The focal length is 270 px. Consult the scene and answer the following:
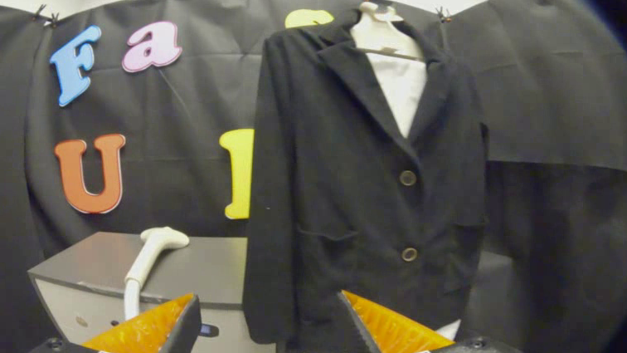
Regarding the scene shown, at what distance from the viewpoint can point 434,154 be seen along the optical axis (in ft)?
1.293

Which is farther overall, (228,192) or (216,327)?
(228,192)

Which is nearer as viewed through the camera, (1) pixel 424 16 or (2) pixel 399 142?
(2) pixel 399 142

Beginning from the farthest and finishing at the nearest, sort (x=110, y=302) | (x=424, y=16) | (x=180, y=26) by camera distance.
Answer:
1. (x=424, y=16)
2. (x=180, y=26)
3. (x=110, y=302)

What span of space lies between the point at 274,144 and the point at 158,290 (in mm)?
325

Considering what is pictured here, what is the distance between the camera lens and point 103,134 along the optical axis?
0.638 m

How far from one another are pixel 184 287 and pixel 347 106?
414 millimetres

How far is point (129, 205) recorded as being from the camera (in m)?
0.689

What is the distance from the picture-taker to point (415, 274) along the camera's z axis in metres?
0.376

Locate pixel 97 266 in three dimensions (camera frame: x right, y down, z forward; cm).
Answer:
(-42.0, 20.0, 36.9)

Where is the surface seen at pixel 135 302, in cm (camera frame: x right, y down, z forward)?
(-26.1, 21.7, 29.1)

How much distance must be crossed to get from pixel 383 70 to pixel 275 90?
0.180 m

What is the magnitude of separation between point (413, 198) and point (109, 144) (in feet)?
2.751

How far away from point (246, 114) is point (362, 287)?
63.5cm

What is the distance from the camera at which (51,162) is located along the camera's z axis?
57.5cm

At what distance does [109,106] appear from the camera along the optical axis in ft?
2.072

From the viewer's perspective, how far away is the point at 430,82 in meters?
0.399

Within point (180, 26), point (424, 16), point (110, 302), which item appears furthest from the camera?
point (424, 16)

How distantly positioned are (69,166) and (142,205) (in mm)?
327

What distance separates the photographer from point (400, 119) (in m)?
0.391

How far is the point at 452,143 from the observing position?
0.401 metres

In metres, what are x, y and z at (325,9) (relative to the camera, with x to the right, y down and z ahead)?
(0.078, -0.732, 0.828)
